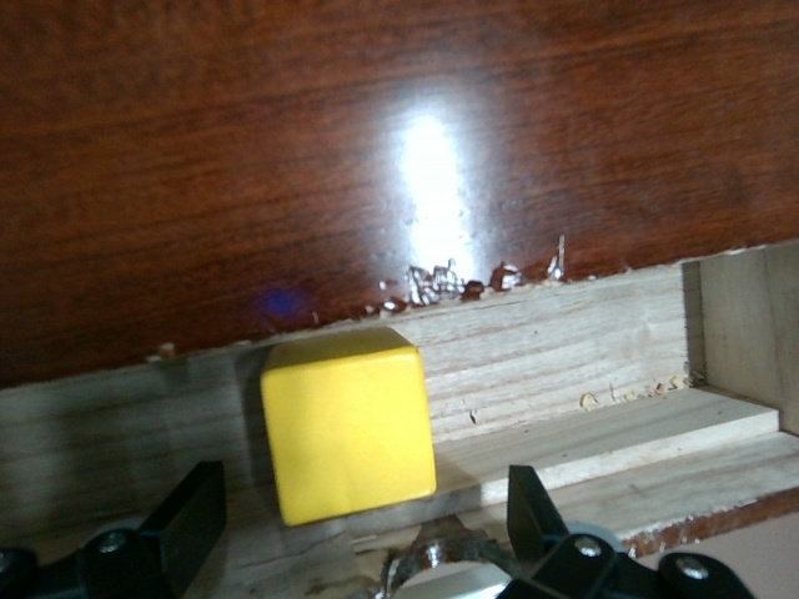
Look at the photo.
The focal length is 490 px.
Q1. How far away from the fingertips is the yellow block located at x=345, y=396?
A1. 38 millimeters

